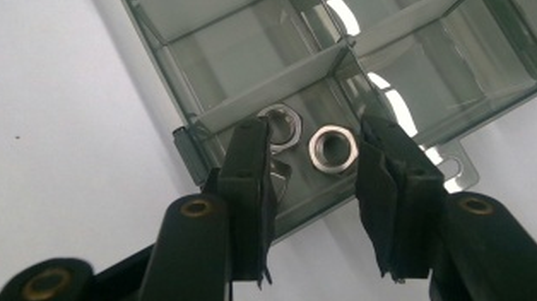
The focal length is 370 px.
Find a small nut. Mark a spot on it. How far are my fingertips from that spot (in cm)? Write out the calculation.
Where the fingertips would meet: pixel (312, 144), depth: about 11.2 cm
Small nut: pixel (284, 118), depth: about 16.4 cm
Forward = object depth - fingertip depth = 16.4 - 11.2 = 5.2 cm
Right of the fingertips: about -0.8 cm
Down from the fingertips: about -0.8 cm
Straight-line distance = sqrt(forward^2 + right^2 + down^2) = sqrt(5.2^2 + (-0.8)^2 + (-0.8)^2) = 5.3 cm
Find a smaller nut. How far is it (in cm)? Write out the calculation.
Pixel: (332, 144)
Edges: (333, 125), (333, 173)
Apparent span = 173 - 125 = 48 px
Real span: about 2.1 cm
Depth = focal length * real span / apparent span = 370 * 2.1 / 48 = 16.2 cm
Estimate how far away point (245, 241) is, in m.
0.072
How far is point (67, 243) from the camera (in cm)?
15.9
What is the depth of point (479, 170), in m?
0.174
